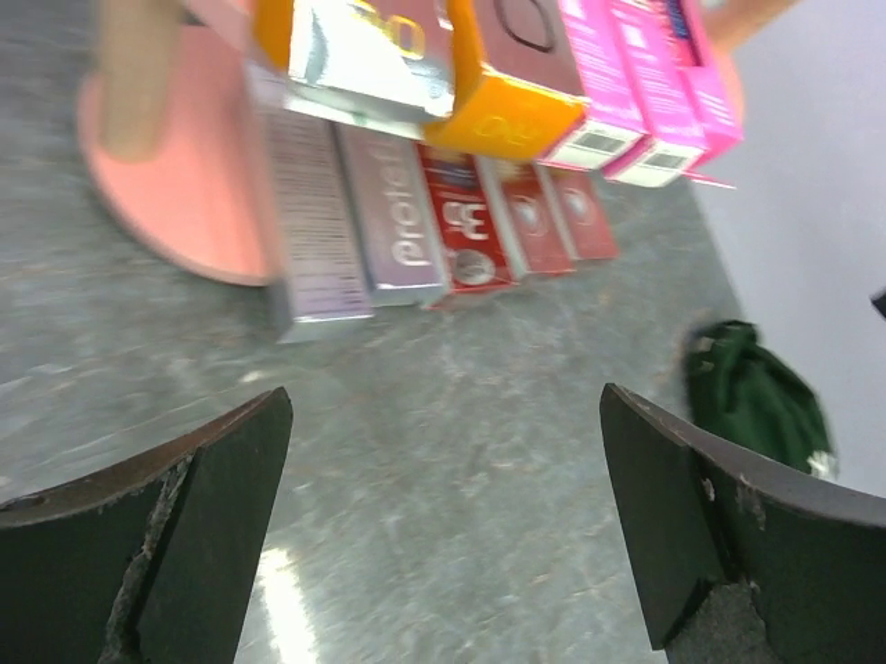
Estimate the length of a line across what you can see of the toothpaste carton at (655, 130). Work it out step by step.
Actual span: about 7.5 cm
Opposite edges: (653, 186), (659, 28)
Apparent span = sqrt((659 - 653)^2 + (186 - 28)^2) = 158 px
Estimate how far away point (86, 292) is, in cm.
29.1
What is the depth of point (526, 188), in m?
0.416
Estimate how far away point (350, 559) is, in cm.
32.6
